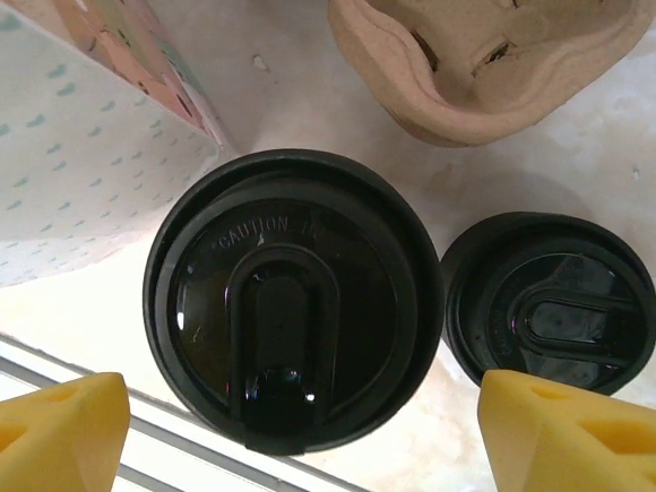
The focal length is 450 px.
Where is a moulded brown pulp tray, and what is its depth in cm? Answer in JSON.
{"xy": [471, 42], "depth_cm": 18.6}
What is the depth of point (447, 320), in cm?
19.8
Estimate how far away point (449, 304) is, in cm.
19.7
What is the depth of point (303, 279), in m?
0.111
